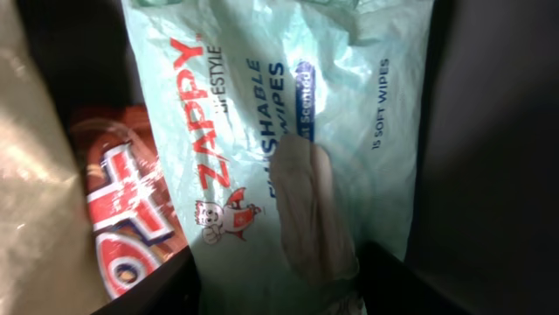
How far should the fingers shift up or down, in the wrist frame, to be in line with the mint-green plastic wipes packet? Reply in plain English.
Shift 6.1 centimetres up to line up.
How far to the left or right of where the gripper is pointing is the mint-green plastic wipes packet? Reply in plain English.
Probably 0.3 centimetres left.
